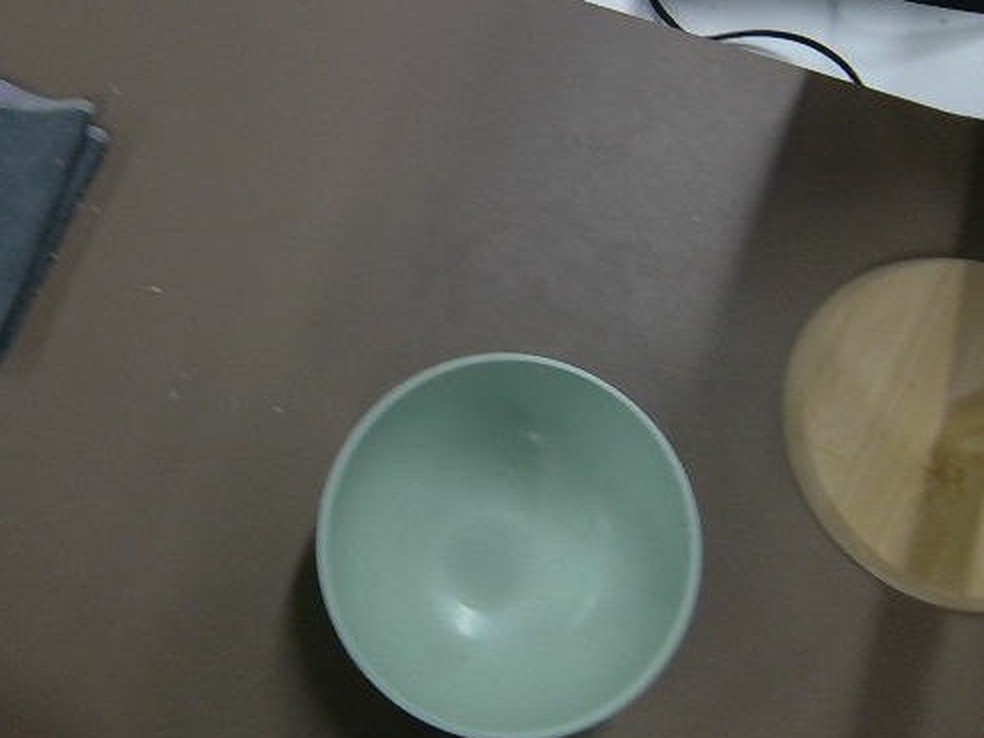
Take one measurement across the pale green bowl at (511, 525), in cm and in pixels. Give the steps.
Actual span: about 13.4 cm
Opposite edges: (317, 548), (699, 548)
Apparent span = 699 - 317 = 382 px
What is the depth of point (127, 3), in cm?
45.9
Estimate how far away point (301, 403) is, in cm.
39.7
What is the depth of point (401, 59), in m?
0.449
